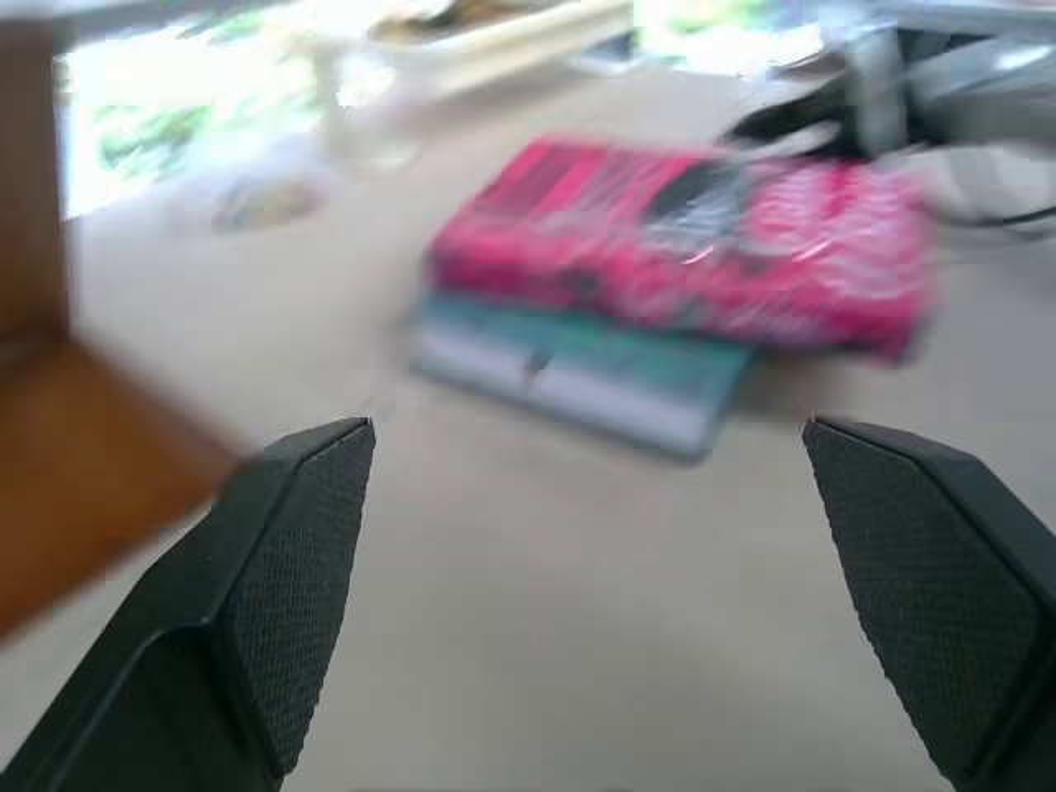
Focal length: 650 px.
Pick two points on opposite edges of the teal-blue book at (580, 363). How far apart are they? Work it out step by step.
Actual span: about 5.1 cm
Edges: (570, 419), (589, 317)
Span in pixels = sqrt((589 - 570)^2 + (419 - 317)^2) = 104 px
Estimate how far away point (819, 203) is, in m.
0.341
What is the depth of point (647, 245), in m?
0.317
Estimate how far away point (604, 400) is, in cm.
29.8
